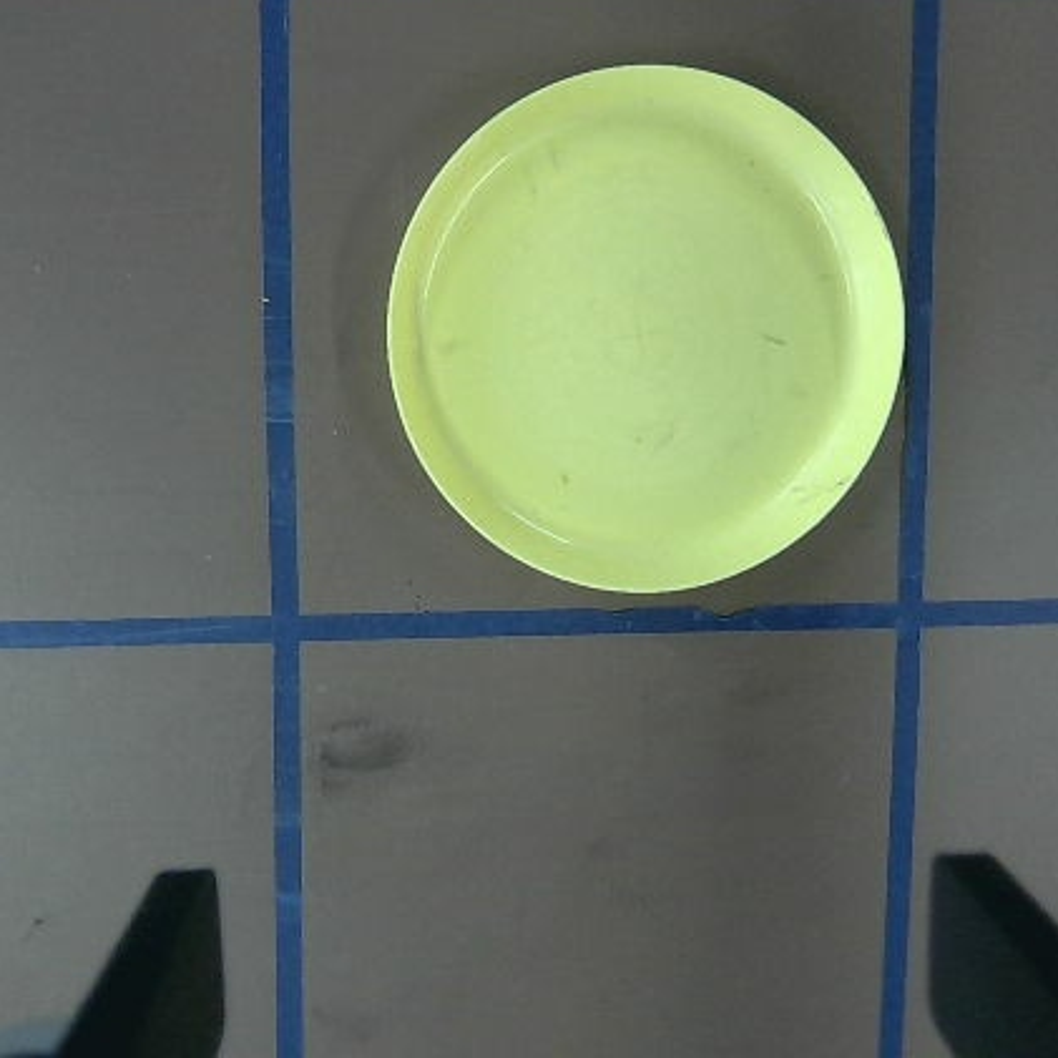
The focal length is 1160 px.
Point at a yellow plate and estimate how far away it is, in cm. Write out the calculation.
Pixel: (649, 292)
Edges: (644, 66), (644, 589)
Span in the image = 589 - 66 = 523 px
Physical span ≈ 18.7 cm
Depth = focal length × physical span / span in the image = 1160 × 18.7 / 523 = 41.5 cm
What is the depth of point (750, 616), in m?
0.446
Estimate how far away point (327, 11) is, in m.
0.411
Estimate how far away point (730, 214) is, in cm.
42.7
